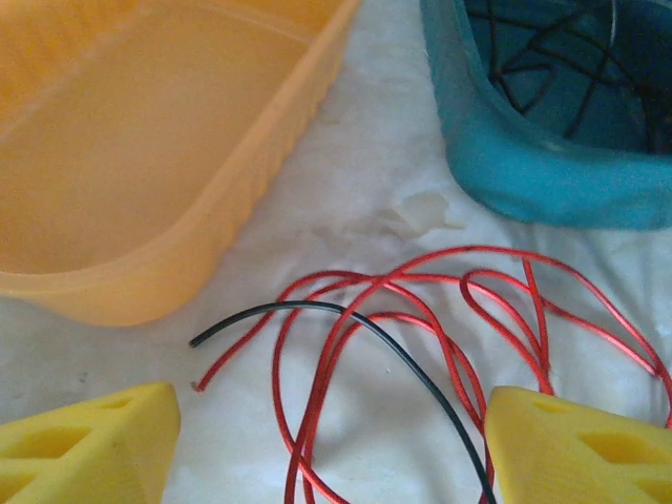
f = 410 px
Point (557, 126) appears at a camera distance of 10.1in.
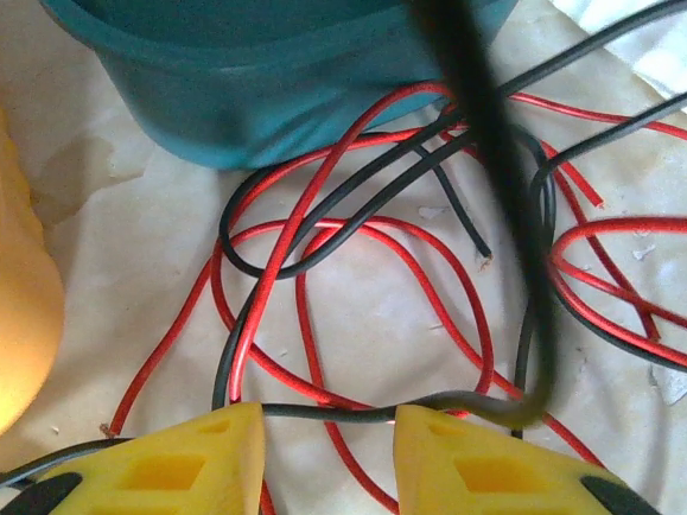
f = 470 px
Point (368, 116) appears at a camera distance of 6.0in.
